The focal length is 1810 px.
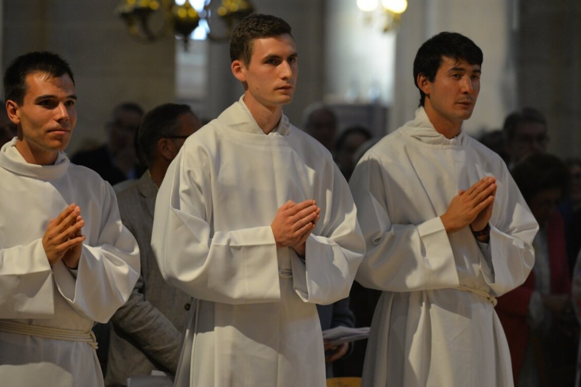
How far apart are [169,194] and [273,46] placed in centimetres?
72

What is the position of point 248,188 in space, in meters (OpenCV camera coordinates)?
(-0.17, -0.02, 7.24)

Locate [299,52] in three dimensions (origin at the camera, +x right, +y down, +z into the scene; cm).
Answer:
(15, -229, 2940)

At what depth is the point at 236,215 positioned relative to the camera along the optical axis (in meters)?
7.21

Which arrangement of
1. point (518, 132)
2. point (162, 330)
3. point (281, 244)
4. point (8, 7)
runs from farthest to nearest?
point (8, 7), point (518, 132), point (162, 330), point (281, 244)

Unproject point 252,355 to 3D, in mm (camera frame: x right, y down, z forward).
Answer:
(-149, 631, 7053)

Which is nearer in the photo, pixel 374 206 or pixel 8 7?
pixel 374 206

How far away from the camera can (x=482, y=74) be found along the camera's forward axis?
19.6 m

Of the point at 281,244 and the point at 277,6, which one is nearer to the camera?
the point at 281,244

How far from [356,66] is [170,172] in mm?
25810

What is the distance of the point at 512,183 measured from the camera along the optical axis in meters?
8.54

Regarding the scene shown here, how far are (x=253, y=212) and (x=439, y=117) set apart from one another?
141cm

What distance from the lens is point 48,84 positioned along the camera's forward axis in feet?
23.0

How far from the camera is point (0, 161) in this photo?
6967 millimetres

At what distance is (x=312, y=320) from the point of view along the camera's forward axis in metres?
7.28

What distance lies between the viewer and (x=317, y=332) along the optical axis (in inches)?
287

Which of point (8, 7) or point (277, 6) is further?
point (277, 6)

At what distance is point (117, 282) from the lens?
6993 mm

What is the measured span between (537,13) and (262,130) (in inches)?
500

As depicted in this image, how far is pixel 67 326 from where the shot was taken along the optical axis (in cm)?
692

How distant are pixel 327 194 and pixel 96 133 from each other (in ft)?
40.3

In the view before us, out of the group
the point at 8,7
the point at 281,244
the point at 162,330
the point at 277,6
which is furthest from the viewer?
the point at 277,6

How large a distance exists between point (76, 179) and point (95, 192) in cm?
10
